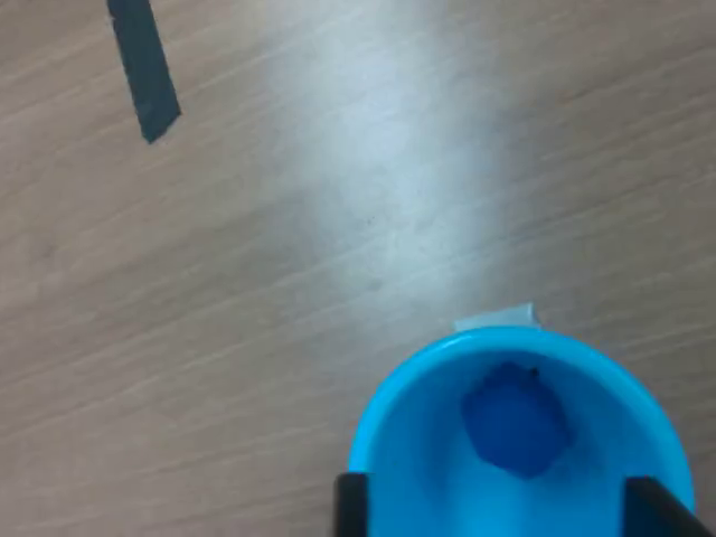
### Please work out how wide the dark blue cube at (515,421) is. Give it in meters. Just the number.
0.037

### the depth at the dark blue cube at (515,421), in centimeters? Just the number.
25.6

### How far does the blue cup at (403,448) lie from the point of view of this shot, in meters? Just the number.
0.243

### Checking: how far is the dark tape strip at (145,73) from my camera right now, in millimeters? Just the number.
348

